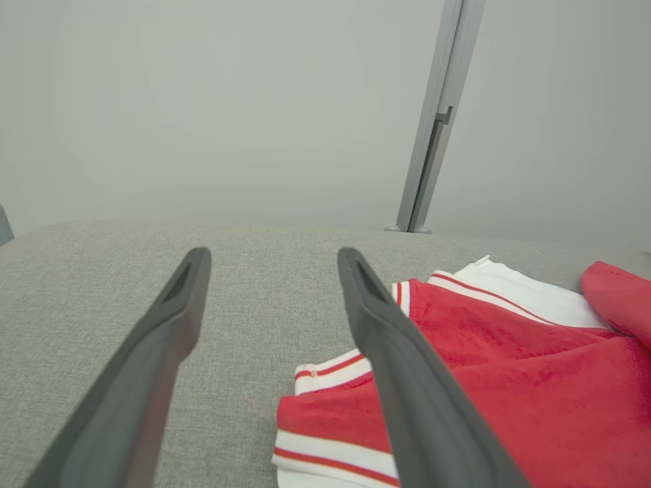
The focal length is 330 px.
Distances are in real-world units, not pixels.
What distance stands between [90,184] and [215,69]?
0.387 meters

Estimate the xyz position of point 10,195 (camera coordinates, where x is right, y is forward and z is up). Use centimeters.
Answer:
(-74.6, 68.2, 11.5)

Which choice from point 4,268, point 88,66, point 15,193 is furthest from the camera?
point 15,193

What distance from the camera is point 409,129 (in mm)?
672

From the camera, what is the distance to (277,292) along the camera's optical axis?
30.8cm

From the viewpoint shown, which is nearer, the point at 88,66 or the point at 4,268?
the point at 4,268

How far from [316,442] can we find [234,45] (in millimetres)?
634

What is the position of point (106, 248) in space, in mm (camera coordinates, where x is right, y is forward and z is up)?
(-256, 357, -6)

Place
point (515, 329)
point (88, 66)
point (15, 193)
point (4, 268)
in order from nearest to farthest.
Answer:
point (515, 329) → point (4, 268) → point (88, 66) → point (15, 193)

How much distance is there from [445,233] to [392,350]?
76.7 cm

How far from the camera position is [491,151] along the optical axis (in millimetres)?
705

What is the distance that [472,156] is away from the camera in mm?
708

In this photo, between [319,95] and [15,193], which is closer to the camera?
[319,95]

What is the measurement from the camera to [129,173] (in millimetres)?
675

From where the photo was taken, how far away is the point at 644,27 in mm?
607

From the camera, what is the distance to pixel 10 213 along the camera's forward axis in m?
0.704

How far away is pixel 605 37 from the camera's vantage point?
2.008ft

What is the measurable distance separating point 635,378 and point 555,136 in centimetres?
60.7

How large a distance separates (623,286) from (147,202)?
2.586 feet

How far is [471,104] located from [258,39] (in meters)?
0.419

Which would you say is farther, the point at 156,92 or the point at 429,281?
the point at 156,92

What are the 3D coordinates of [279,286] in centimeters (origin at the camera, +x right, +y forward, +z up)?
(-4.5, 31.8, -4.1)

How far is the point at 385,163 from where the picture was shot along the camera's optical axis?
0.702 metres
